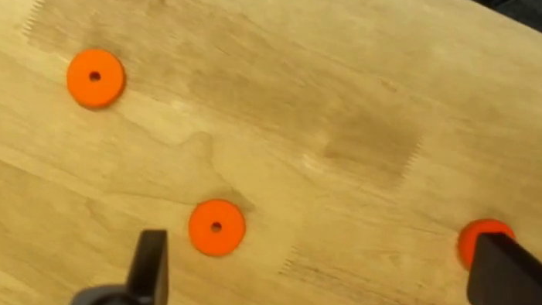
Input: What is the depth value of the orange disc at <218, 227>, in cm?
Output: The orange disc at <218, 227> sits 37.9 centimetres from the camera.
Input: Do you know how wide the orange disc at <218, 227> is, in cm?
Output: The real-world width of the orange disc at <218, 227> is close to 3.8 centimetres.
